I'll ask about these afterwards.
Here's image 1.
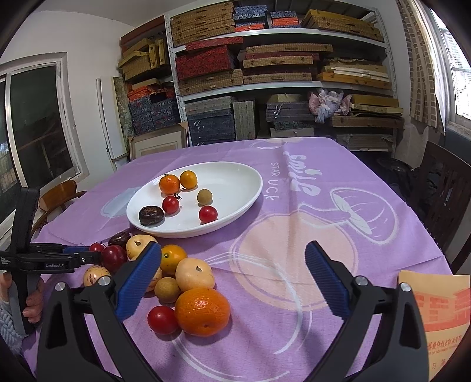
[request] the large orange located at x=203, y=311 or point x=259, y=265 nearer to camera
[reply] the large orange located at x=203, y=311
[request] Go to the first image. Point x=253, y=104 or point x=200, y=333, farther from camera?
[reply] point x=253, y=104
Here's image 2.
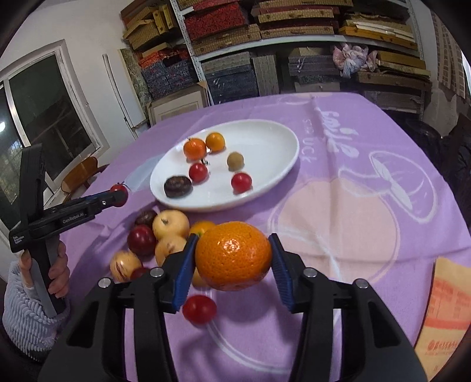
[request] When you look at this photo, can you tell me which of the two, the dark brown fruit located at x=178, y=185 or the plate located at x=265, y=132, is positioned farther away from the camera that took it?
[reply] the plate
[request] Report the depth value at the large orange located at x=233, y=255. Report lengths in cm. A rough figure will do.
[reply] 9 cm
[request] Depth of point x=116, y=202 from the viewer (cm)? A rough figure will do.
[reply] 20 cm
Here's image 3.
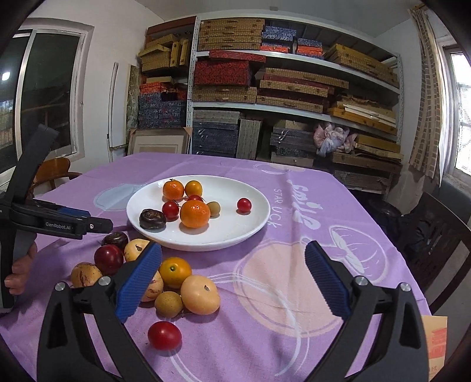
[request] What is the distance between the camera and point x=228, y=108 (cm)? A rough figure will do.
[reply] 138 cm
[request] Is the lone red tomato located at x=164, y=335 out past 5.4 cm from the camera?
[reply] yes
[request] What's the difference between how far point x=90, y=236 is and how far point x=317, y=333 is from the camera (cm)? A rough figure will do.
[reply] 10 cm
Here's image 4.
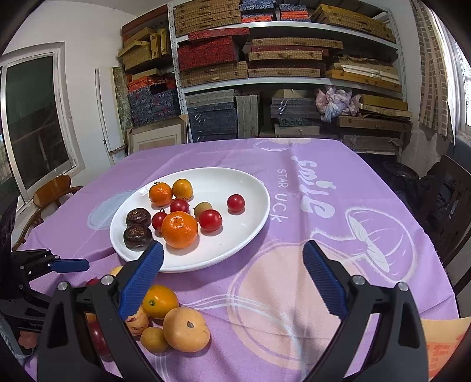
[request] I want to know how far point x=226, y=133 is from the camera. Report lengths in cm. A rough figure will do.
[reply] 139 cm
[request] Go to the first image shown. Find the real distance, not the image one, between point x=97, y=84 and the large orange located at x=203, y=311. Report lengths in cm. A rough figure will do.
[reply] 186 cm
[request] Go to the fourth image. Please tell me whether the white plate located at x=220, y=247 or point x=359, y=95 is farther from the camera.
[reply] point x=359, y=95
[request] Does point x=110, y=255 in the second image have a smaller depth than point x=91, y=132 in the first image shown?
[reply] yes
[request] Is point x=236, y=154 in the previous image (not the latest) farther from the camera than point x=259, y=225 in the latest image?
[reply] yes
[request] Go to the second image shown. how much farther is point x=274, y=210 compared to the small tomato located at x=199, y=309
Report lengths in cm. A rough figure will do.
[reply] 9 cm
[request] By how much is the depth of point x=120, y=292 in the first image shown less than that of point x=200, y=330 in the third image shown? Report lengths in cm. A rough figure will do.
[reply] 8 cm
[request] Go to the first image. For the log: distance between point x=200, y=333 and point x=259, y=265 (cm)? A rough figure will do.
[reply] 11 cm
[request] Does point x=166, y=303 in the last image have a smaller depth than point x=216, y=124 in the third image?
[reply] yes
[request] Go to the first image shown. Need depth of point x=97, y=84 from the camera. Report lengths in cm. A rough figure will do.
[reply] 106 cm
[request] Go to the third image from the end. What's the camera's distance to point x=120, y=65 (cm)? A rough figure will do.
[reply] 109 cm
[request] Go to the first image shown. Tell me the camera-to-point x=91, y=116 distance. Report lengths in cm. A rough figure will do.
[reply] 109 cm
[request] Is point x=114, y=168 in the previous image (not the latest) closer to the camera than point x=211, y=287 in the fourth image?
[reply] no
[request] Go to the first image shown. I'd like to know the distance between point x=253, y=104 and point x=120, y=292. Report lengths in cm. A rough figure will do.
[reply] 150 cm
